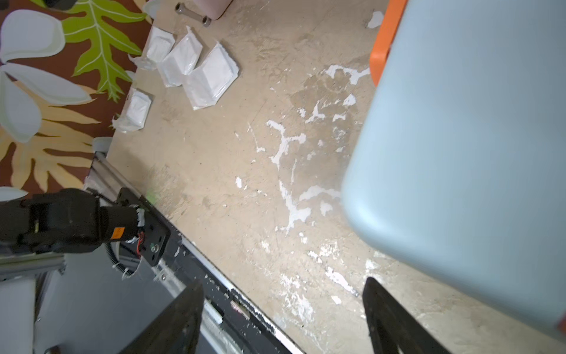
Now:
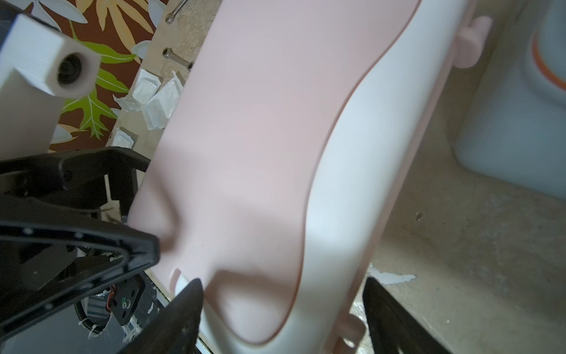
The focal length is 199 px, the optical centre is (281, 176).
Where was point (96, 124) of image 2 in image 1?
[113, 87]
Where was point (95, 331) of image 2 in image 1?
[127, 273]
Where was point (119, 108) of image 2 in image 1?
[134, 69]
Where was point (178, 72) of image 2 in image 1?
[192, 27]
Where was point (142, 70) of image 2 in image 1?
[155, 28]
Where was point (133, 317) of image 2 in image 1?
[162, 259]
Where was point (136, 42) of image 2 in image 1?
[147, 0]
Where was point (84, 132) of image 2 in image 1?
[102, 94]
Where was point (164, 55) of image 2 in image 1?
[177, 10]
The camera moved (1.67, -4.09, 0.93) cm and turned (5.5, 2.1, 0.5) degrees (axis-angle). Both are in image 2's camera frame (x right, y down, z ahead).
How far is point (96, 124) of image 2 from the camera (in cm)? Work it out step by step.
Same point in image 1: (113, 87)
Lens distortion: small, but non-square pixels can throw off triangulation
Depth ≈ 53.7 cm
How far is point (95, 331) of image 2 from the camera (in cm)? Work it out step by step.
Same point in image 1: (127, 273)
Lens distortion: small, but non-square pixels can throw off triangulation
Depth ≈ 35.8 cm
